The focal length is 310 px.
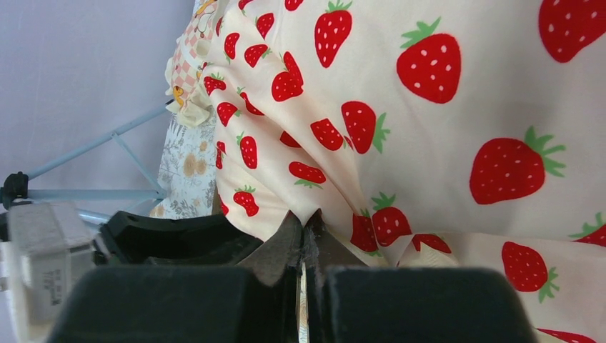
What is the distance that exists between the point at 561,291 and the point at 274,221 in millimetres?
118

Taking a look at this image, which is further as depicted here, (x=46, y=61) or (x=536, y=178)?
(x=46, y=61)

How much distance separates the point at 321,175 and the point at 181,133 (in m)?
0.572

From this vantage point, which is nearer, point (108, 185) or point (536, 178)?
point (536, 178)

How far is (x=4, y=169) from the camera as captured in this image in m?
0.526

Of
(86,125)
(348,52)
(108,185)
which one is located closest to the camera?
(348,52)

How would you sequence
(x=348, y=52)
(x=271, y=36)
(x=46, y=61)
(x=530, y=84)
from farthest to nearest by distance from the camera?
1. (x=46, y=61)
2. (x=271, y=36)
3. (x=348, y=52)
4. (x=530, y=84)

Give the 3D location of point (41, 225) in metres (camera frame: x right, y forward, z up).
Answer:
(-0.115, 0.133, -0.022)

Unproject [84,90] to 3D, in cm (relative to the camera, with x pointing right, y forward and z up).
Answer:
(-42.0, 58.0, 16.1)

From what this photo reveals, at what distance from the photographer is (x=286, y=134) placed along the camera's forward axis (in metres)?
0.141

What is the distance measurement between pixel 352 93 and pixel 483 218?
5.7 cm

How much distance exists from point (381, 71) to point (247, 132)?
71mm

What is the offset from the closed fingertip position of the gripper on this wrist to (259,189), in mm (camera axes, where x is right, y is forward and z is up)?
(-23, 6, 11)

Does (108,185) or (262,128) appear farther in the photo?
(108,185)

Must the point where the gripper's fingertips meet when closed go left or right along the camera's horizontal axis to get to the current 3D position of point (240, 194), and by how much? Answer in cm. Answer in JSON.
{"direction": "left", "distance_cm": 3.4}

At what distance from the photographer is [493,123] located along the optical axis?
8.3 centimetres

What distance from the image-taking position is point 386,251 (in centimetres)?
12.2

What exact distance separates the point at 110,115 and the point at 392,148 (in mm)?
682

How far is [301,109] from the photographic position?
0.130 metres

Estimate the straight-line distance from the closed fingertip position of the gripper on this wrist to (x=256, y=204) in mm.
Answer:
26

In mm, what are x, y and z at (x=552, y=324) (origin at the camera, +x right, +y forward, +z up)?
(92, 114, -56)

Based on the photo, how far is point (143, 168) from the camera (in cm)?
60.3

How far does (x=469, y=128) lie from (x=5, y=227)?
18.3cm

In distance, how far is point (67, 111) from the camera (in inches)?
22.39

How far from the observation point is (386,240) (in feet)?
0.389

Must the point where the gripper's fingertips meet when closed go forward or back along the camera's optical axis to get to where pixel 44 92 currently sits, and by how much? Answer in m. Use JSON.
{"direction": "forward", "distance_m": 0.389}

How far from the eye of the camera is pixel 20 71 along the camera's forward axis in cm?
50.9
